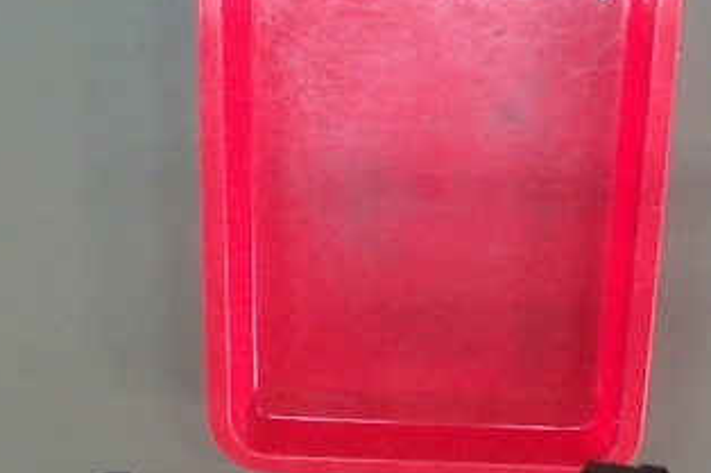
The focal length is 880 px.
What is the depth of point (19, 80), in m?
0.52
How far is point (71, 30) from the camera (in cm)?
51.3
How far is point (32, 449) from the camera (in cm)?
57.1
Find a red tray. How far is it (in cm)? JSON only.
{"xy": [442, 91], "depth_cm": 51.6}
